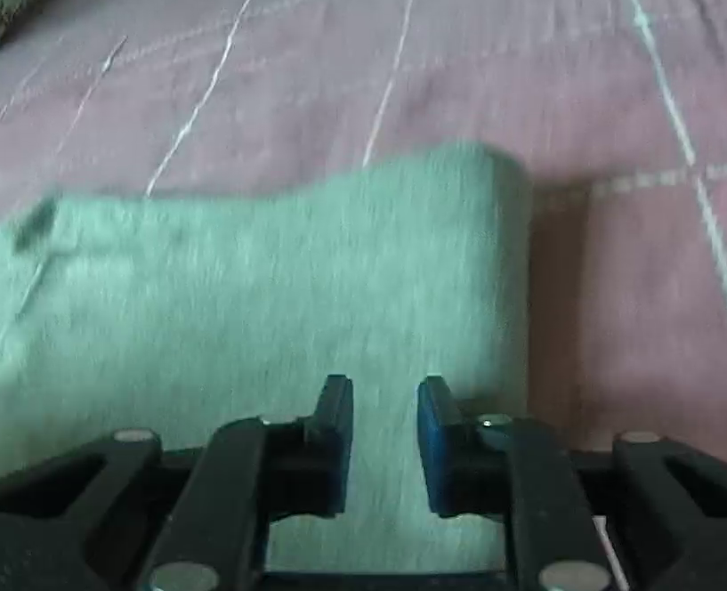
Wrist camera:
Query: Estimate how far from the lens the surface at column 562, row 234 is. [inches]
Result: 9.3 inches.
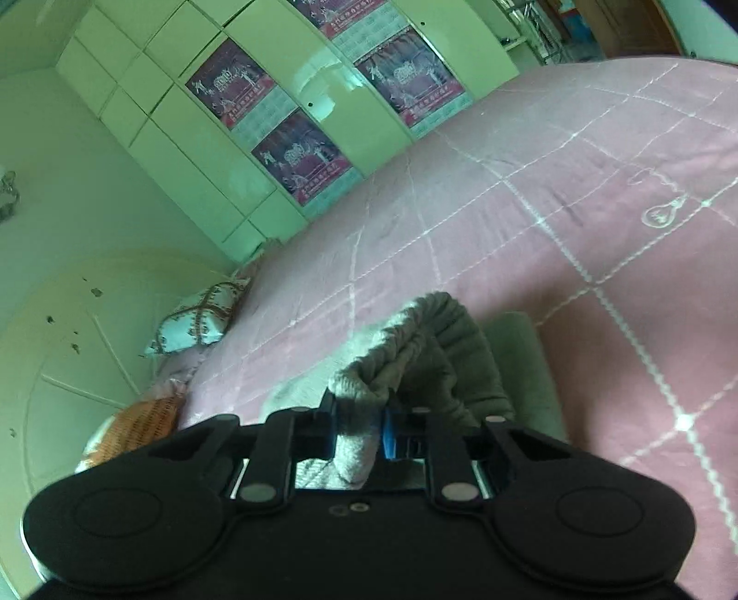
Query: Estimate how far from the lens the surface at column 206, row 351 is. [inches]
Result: 41.2 inches.
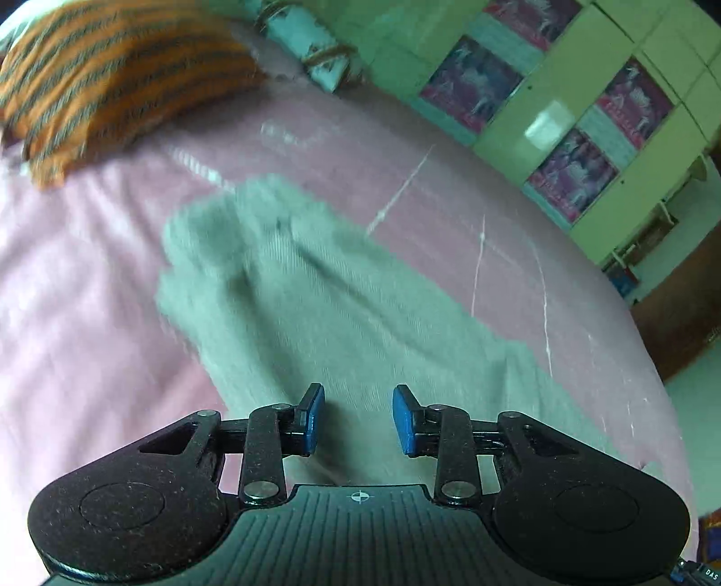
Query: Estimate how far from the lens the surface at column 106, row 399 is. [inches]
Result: 4.6 inches.
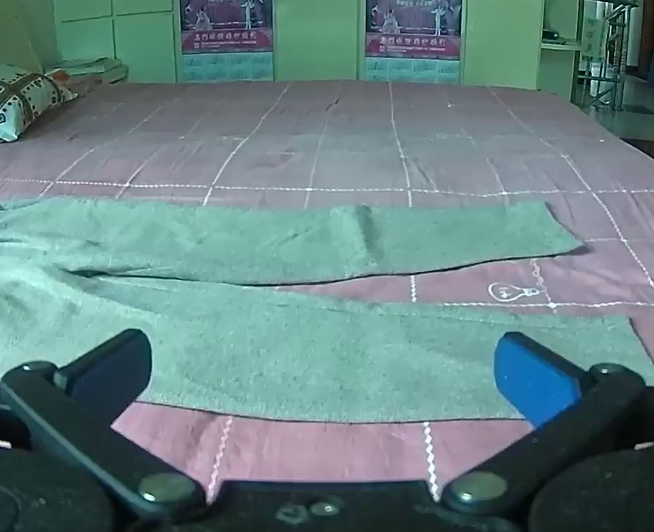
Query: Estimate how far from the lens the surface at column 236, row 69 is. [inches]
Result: 82.1 inches.
